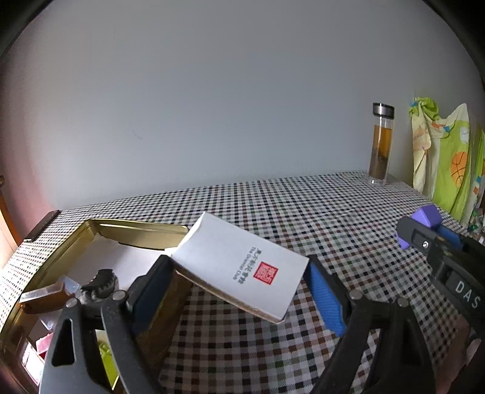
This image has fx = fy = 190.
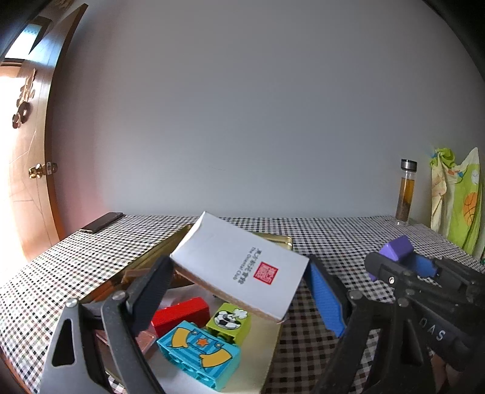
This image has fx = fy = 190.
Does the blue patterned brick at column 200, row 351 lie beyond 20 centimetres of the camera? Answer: no
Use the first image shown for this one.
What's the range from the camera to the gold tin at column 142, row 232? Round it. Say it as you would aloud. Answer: twenty-one centimetres
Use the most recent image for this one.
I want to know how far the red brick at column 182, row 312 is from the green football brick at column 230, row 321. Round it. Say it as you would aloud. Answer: five centimetres
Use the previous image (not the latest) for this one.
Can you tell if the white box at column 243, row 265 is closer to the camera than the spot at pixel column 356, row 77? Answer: yes
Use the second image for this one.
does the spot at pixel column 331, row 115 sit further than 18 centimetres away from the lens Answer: yes
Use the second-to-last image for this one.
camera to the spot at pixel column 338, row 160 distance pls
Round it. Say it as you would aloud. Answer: forty-three centimetres
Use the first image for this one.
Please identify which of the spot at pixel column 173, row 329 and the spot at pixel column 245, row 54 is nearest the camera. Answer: the spot at pixel column 173, row 329
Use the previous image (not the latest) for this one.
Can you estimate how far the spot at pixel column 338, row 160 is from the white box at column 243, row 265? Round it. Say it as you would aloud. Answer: forty-five centimetres
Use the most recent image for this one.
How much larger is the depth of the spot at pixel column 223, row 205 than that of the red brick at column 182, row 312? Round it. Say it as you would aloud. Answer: thirty-eight centimetres
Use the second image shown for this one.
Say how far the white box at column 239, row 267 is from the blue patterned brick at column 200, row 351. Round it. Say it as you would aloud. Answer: nine centimetres
